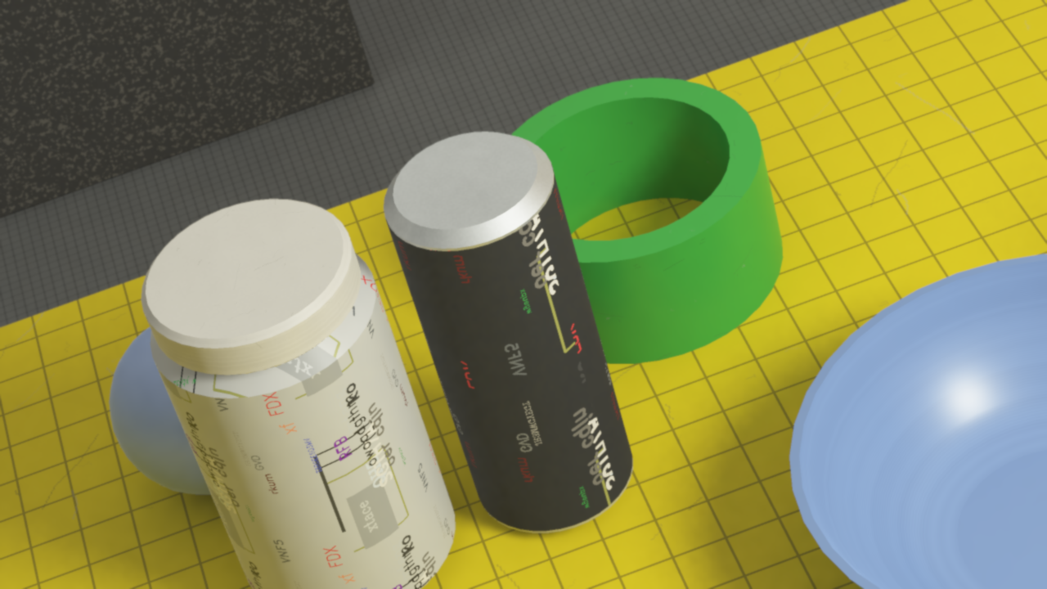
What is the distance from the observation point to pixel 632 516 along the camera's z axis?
917 mm

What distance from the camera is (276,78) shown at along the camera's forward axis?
2273 mm

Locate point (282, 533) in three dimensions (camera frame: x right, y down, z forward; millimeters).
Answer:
(-75, 75, 875)

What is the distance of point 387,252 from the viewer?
41.11 inches

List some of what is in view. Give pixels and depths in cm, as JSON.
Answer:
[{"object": "can", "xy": [510, 330], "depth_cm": 85.5}]

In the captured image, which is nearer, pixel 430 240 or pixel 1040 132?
pixel 430 240

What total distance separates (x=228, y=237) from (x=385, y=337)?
0.06m

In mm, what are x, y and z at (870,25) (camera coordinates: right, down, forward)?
(134, -104, 1081)

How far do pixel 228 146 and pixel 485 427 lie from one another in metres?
1.43

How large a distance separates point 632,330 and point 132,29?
4.311 ft

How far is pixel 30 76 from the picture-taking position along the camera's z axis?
7.244ft

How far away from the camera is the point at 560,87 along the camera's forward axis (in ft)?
7.38

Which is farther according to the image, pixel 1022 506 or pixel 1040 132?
pixel 1040 132

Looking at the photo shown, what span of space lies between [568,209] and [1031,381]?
0.653ft

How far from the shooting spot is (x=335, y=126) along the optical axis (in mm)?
2278

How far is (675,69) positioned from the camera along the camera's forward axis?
2.23 meters

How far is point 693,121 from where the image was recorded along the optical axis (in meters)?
1.00

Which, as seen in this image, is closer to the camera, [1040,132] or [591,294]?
[591,294]
